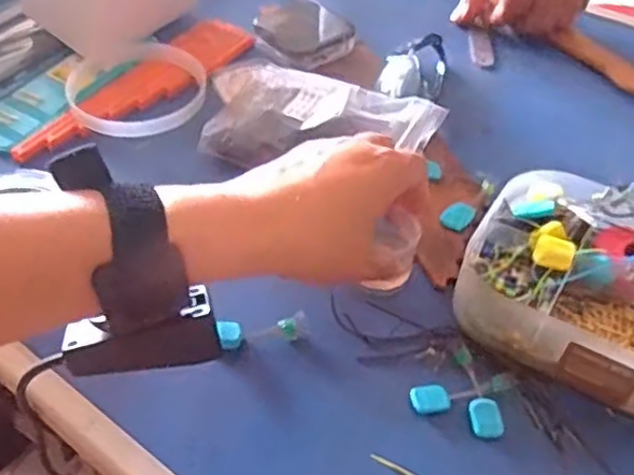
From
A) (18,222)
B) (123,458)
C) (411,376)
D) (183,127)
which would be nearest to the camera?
(18,222)

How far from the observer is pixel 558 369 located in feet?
1.25

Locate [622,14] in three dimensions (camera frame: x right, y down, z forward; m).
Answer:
(0.548, -0.405, 1.371)

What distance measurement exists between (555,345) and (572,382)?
0.070 feet

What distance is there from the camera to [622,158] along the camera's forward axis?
521 mm

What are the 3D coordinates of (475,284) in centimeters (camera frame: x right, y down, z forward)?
(8.6, 2.7, 40.2)

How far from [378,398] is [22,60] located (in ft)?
1.40

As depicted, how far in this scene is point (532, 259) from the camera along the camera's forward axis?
40.2 centimetres

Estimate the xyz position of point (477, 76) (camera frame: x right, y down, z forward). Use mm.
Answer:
(127, -130, 590)

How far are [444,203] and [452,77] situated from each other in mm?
155

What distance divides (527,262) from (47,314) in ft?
0.87

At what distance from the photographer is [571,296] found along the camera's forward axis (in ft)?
1.38

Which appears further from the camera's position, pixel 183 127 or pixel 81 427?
pixel 183 127

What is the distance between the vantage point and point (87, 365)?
30.7cm

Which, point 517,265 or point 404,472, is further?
point 517,265

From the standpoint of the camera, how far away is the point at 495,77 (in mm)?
593

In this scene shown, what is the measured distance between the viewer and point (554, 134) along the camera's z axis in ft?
1.77

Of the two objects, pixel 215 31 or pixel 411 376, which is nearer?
pixel 411 376

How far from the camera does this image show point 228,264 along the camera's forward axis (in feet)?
0.96

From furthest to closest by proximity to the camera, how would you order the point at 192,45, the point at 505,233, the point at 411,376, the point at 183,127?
the point at 192,45 > the point at 183,127 > the point at 505,233 > the point at 411,376

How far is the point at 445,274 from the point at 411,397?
9.3 cm

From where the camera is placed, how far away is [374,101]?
0.48m

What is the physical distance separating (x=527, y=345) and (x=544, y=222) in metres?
0.08
